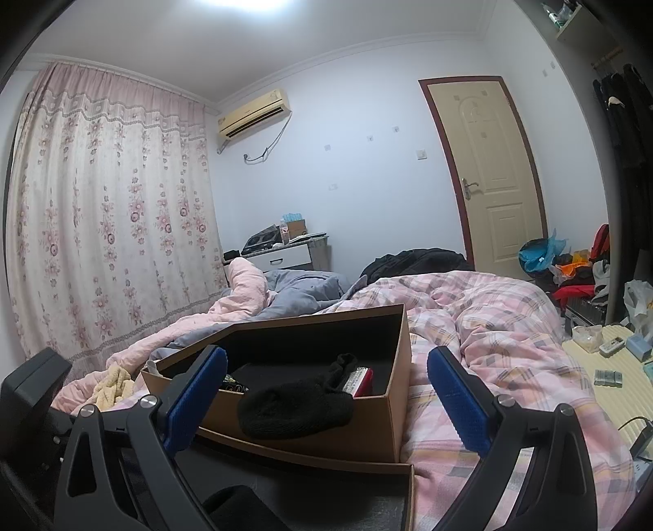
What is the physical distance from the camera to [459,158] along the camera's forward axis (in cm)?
174.6

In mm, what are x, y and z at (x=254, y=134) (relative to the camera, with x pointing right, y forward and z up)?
(-726, 2223, 1493)

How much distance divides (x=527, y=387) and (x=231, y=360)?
18.03 inches

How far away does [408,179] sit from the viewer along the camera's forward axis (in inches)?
76.49

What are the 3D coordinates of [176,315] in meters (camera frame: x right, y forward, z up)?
(-1.081, 1.605, -0.265)

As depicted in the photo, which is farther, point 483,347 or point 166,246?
point 166,246

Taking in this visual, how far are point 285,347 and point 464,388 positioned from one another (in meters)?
0.368

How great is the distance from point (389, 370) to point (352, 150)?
6.960 feet

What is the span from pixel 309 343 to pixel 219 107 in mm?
3000

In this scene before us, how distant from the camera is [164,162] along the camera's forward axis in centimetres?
155.7

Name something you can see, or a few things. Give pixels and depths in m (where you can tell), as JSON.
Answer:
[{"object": "long flowered curtain", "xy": [106, 220]}, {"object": "pink checked blanket", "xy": [482, 322], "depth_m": 0.368}, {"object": "white ceiling", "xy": [285, 36]}, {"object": "air conditioner", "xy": [253, 114], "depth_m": 2.016}, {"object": "cream door", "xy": [489, 172], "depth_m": 1.683}]

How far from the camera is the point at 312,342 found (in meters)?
0.396

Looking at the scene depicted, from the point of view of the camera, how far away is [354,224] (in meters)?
2.176

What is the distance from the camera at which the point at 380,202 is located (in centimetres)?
206.5

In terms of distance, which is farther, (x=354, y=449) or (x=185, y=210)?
(x=185, y=210)

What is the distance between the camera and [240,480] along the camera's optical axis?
0.160 m

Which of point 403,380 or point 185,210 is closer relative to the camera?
point 403,380

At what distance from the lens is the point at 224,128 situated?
2.136 metres
